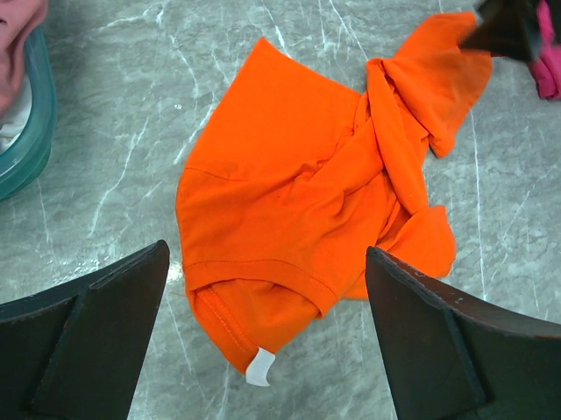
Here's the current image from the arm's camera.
Report the point-to-point distance between the shirt at (324, 184) and the point at (88, 393). Tell me briefly. -> The distance is about 289 millimeters.
Is the point at (397, 367) nearer the camera than the point at (371, 346), or is it the reverse? Tell me briefly. -> The point at (397, 367).
how far is the point at (205, 215) from the point at (199, 149) in real life
Tell me briefly. -> It comes to 75 millimeters.
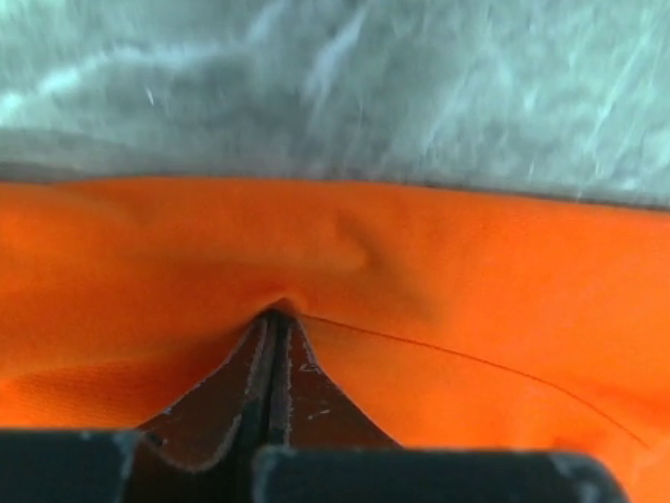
Report the point-to-point distance between the point at (396, 163) and the cloth at (461, 285). Tell me briefly. -> The distance is about 35 millimeters.
Is the point at (638, 47) nearer the camera than the point at (201, 2), or is it the reverse? Tell me briefly. -> The point at (201, 2).
how far is the point at (201, 2) from the point at (638, 47) in real life
Tell me briefly. -> It comes to 103 millimeters.
